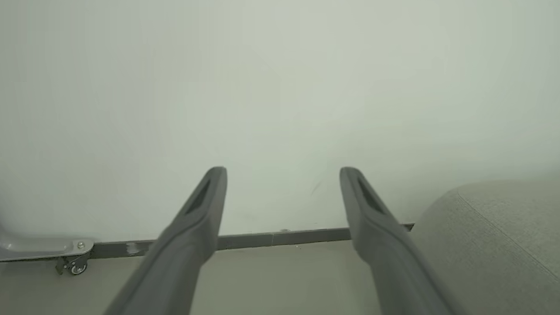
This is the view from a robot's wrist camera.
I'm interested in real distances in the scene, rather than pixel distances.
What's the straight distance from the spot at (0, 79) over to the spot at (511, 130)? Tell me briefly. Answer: The distance is about 124.2 centimetres.
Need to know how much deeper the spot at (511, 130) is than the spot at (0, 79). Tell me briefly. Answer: Depth difference is 25.5 centimetres.
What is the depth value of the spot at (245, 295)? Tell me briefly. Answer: 68.8 centimetres from the camera.
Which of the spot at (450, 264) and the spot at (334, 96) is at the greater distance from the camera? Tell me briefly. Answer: The spot at (334, 96), I'd say.
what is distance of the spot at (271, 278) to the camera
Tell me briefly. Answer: The depth is 73.8 centimetres.
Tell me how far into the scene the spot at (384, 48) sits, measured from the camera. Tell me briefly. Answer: That's 62.5 centimetres.
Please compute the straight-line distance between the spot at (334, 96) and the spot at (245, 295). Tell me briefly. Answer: It's about 52.5 centimetres.
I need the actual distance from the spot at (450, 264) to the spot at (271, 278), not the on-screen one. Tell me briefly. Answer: Straight line: 42.6 centimetres.
